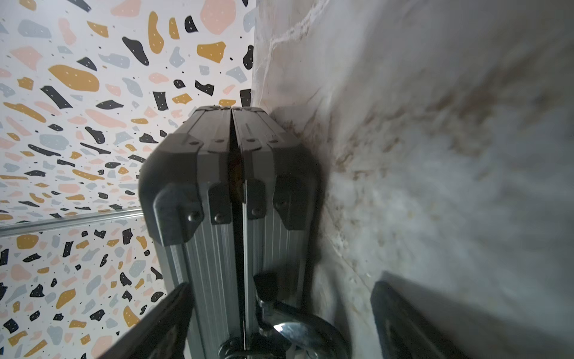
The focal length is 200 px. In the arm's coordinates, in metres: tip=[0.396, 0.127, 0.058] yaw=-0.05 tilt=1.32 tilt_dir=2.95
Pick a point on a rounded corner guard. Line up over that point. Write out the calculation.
Rounded corner guard: pixel (174, 193)
Where the gripper would land: (366, 274)
Gap right in the image ≈ -0.037 m
Gap up in the image ≈ 0.038 m
Image right, in the arm's axes = (cos(yaw), sin(yaw)) = (cos(-0.05), sin(-0.05)) = (0.999, -0.050)
Image up, in the arm's axes = (-sin(yaw), cos(yaw)) = (0.050, 0.999)
Move = gap right · image right + gap up · image up = -0.037 · (0.999, -0.050) + 0.038 · (0.050, 0.999) = (-0.035, 0.040) m
New position = tip + move = (0.396, 0.127) + (-0.035, 0.040) = (0.361, 0.167) m
Length of the move = √((-0.035)² + 0.040²) = 0.053 m
Lined up already (within 0.02 m)? 0.053 ≥ 0.02, so no
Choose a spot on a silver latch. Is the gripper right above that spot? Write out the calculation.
Silver latch: pixel (279, 329)
Where the gripper would land: (366, 274)
Gap right in the image ≈ -0.023 m
Gap up in the image ≈ -0.053 m
Image right, in the arm's axes = (cos(yaw), sin(yaw)) = (cos(-0.05), sin(-0.05)) = (0.999, -0.050)
Image up, in the arm's axes = (-sin(yaw), cos(yaw)) = (0.050, 0.999)
Move = gap right · image right + gap up · image up = -0.023 · (0.999, -0.050) + (-0.053) · (0.050, 0.999) = (-0.026, -0.052) m
New position = tip + move = (0.396, 0.127) + (-0.026, -0.052) = (0.370, 0.075) m
Length of the move = √((-0.026)² + (-0.052)²) = 0.058 m
Lined up (within 0.02 m)? 0.058 ≥ 0.02, so no
